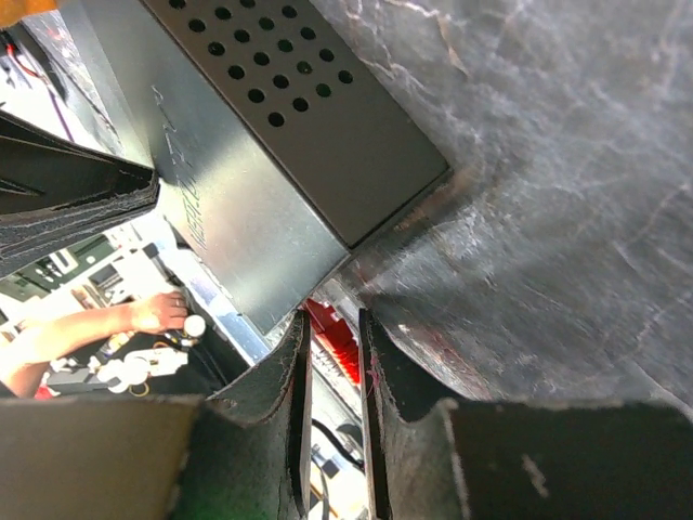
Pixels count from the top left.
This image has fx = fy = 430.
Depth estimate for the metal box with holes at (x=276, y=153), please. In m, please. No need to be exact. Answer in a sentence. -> Its depth is about 0.06m.
